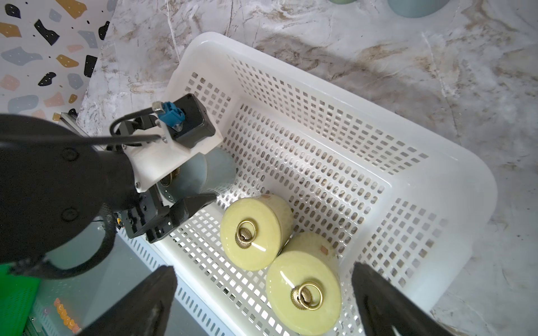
To get my fingers lined up with the basket located at (348,102), which way and how far do I move sideways in cm?
7.9 centimetres right.
Right or left: which way to slide the gripper toward the tea canister located at (210,172)?
Left.
tell me up or down in the wrist image to point at the basket located at (348,102)
Up.
How far does the arm still need to advance before the fingertips are even with the basket located at (348,102) in cm?
12.5 centimetres.
